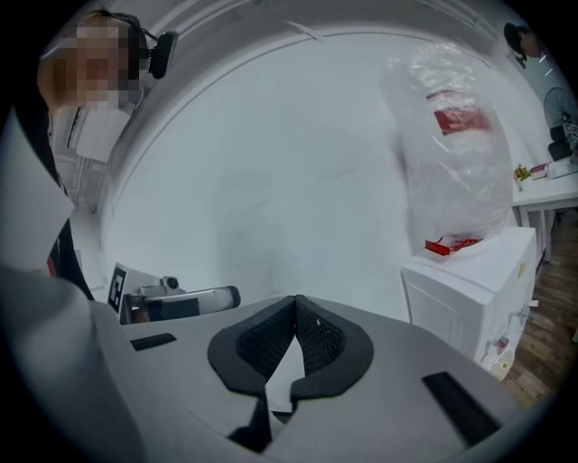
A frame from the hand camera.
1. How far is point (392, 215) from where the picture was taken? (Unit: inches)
I'd say 13.5 in.
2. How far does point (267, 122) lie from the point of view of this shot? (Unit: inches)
The camera is 16.4 in from point (267, 122).
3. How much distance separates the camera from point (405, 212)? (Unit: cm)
About 33.1 cm from the camera.
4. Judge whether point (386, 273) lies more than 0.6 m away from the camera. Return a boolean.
false
